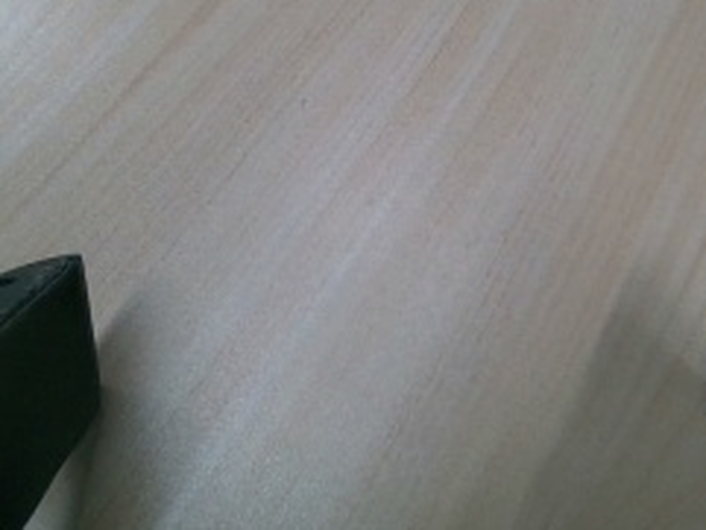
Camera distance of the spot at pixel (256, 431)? Roughly 97 mm.
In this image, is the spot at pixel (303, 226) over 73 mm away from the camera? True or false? true
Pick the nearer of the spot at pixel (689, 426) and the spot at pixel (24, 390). I'd say the spot at pixel (24, 390).
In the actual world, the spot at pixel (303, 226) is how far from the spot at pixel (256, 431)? I get 35 mm.
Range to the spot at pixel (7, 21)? 128 mm or so.
